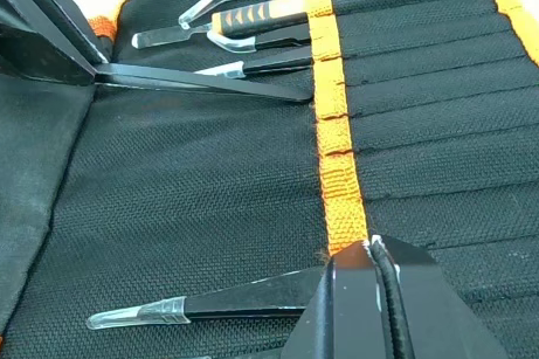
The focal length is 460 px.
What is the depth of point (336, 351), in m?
0.062
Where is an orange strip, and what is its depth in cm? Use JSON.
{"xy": [343, 206], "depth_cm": 12.2}
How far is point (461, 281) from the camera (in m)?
0.107
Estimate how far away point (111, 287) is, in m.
0.126
